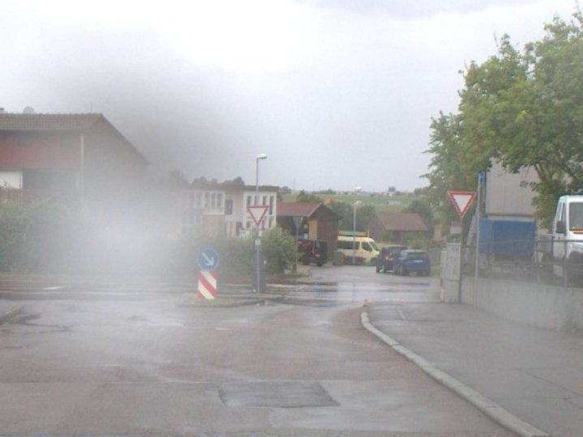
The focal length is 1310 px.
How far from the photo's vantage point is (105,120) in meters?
74.7

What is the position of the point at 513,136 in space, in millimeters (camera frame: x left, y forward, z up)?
(-6458, 38055, 2278)

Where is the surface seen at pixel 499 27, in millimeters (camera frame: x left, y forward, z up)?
(-6179, 39098, 5410)

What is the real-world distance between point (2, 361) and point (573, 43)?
2565cm

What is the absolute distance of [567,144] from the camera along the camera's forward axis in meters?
37.1

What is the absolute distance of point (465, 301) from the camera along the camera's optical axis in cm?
3555

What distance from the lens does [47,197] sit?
240 feet

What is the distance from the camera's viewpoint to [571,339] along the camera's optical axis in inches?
868

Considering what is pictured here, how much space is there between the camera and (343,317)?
100 ft

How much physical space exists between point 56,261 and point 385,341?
1732 inches

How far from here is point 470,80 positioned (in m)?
42.8

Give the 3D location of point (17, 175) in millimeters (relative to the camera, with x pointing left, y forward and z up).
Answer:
(15981, 76166, 2381)

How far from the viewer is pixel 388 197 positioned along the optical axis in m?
40.0

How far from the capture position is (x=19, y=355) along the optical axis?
19476 millimetres
